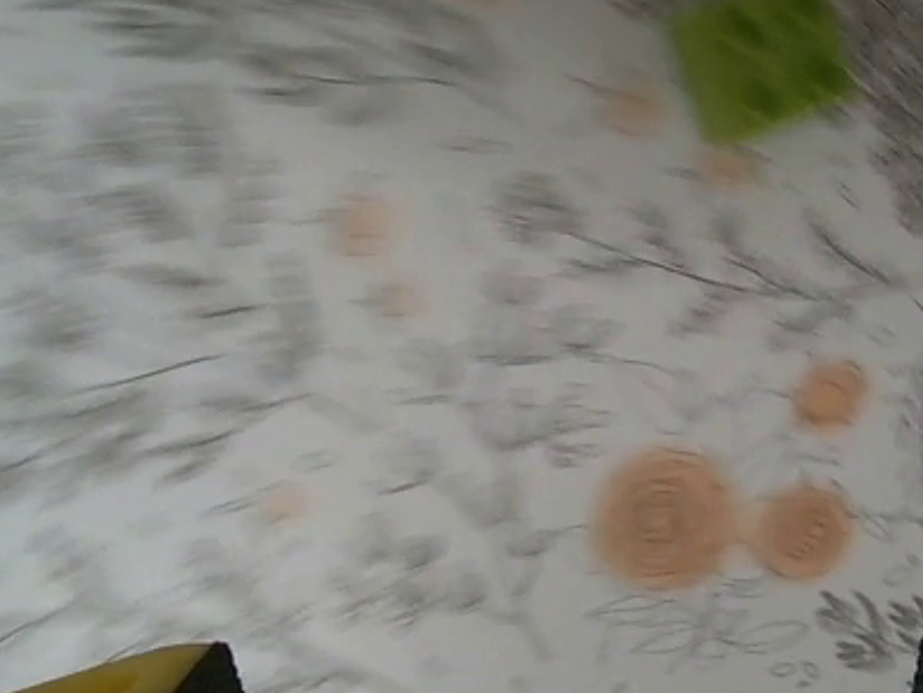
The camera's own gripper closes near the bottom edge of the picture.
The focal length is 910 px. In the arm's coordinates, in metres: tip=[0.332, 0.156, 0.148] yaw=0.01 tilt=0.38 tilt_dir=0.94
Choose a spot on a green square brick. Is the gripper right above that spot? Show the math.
Green square brick: at (761, 47)
Spot straight below the gripper: (446, 417)
Offset right in the picture ≈ 0.070 m
Offset up in the picture ≈ 0.084 m
Picture right, in the arm's axes = (cos(yaw), sin(yaw)) = (cos(0.01), sin(0.01)) = (1.000, 0.010)
Picture up, in the arm's axes = (-sin(yaw), cos(yaw)) = (-0.010, 1.000)
Move = offset right · picture right + offset up · picture up = 0.070 · (1.000, 0.010) + 0.084 · (-0.010, 1.000) = (0.069, 0.085) m
Target = tip + move = (0.332, 0.156) + (0.069, 0.085) = (0.401, 0.241) m
Distance to move = √(0.069² + 0.085²) = 0.109 m
Lined up (within 0.02 m)? 0.109 ≥ 0.02, so no
